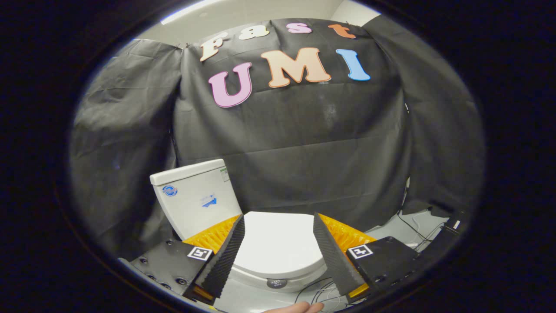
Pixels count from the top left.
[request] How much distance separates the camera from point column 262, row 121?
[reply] Maybe 27.6 in.
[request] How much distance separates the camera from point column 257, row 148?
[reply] Maybe 28.6 in.
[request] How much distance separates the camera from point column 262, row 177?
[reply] Maybe 29.4 in.
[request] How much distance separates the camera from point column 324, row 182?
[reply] Maybe 28.5 in.
